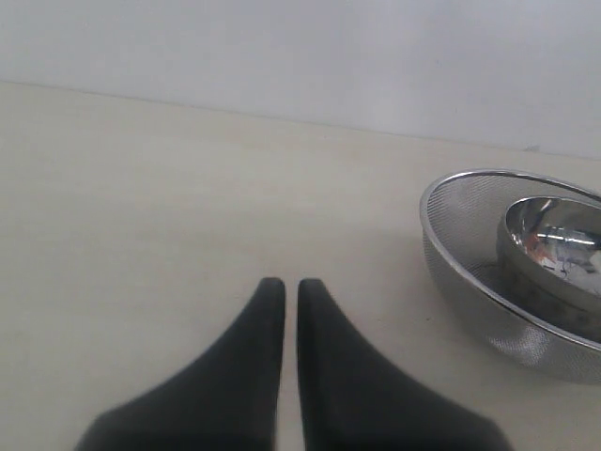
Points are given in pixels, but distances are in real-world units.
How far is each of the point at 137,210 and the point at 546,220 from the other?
0.350 metres

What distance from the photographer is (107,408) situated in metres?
0.265

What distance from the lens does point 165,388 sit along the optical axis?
0.217 ft

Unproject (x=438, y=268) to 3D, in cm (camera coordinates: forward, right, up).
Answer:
(32.1, 9.7, -4.4)

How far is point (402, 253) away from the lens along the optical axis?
1.370 ft

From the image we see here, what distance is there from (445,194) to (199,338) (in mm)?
223

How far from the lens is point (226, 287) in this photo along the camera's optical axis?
1.168 feet

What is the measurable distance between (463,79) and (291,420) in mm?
482

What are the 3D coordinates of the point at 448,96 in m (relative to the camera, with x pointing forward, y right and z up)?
(0.609, 0.197, 0.142)

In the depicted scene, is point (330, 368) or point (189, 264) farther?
point (189, 264)

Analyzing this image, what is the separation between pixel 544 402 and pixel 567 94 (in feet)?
1.434

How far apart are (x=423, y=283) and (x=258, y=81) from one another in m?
0.362

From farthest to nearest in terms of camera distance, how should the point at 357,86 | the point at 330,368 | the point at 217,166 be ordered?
the point at 357,86 > the point at 217,166 > the point at 330,368

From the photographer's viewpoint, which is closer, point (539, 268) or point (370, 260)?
point (539, 268)

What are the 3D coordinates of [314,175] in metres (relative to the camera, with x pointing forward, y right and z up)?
(0.518, 0.018, 0.033)

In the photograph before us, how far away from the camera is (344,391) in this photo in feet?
0.206

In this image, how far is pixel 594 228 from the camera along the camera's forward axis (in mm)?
374

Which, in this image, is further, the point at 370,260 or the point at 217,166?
the point at 217,166

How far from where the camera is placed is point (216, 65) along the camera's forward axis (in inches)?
24.05

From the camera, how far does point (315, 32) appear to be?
1.896 feet

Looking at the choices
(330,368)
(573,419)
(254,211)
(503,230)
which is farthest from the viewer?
(254,211)

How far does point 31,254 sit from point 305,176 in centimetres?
27.3

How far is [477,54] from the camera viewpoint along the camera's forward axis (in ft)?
1.895
